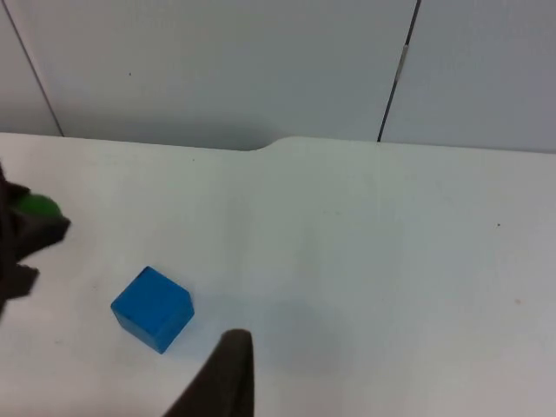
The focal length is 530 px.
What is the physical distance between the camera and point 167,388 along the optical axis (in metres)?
0.480

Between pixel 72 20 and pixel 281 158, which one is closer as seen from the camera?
pixel 72 20

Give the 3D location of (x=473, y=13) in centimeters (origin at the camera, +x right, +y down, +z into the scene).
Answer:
(18.1, -19.4, 49.2)

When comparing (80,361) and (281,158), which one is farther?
(281,158)

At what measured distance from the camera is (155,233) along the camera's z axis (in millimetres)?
578

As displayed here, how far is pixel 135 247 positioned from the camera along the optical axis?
0.567 metres

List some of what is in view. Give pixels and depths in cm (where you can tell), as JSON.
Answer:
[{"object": "blue cube", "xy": [152, 308], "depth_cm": 46.7}, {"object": "green ball", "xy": [36, 206]}]

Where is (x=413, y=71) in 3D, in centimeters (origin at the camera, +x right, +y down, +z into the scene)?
(14.3, -16.0, 56.0)

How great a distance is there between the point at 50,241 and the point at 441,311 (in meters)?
0.367

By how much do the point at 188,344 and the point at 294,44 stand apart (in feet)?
1.036

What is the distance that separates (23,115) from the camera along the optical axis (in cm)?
67.5

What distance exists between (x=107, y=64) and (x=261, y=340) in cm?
34.3

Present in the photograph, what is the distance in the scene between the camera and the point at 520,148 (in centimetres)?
65.7

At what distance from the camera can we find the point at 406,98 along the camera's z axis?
0.596 m

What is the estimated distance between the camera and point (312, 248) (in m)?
0.571

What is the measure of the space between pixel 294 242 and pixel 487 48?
274 millimetres

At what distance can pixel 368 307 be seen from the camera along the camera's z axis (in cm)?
53.2
